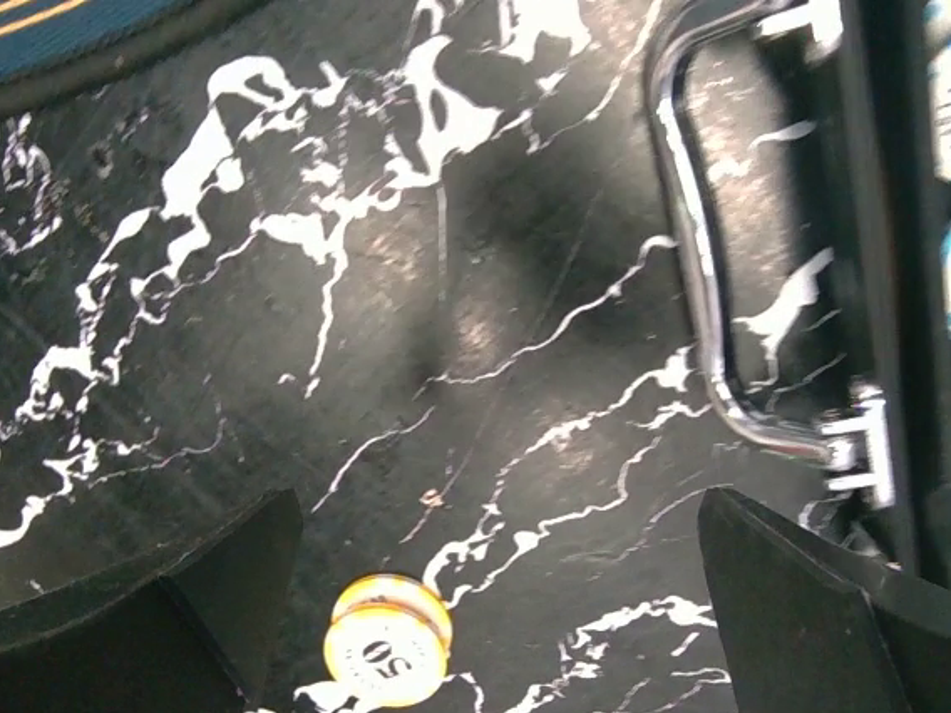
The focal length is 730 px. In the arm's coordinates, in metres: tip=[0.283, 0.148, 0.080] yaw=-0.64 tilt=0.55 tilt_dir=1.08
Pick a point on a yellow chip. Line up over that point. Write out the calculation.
Yellow chip: at (384, 651)
Going straight down, the gripper lands at: (518, 401)
Gap right in the image ≈ -0.043 m
Gap up in the image ≈ -0.084 m
Image right, in the arm's axes = (cos(yaw), sin(yaw)) = (cos(-0.64), sin(-0.64)) = (0.802, -0.597)
Image up, in the arm's axes = (-sin(yaw), cos(yaw)) = (0.597, 0.802)
Move = gap right × image right + gap up × image up = -0.043 × (0.802, -0.597) + (-0.084) × (0.597, 0.802) = (-0.085, -0.042) m
Target = tip + move = (0.283, 0.148) + (-0.085, -0.042) = (0.198, 0.106) m
Distance to move = √((-0.085)² + (-0.042)²) = 0.095 m
Lined up to begin with (within 0.02 m)? 0.095 ≥ 0.02, so no
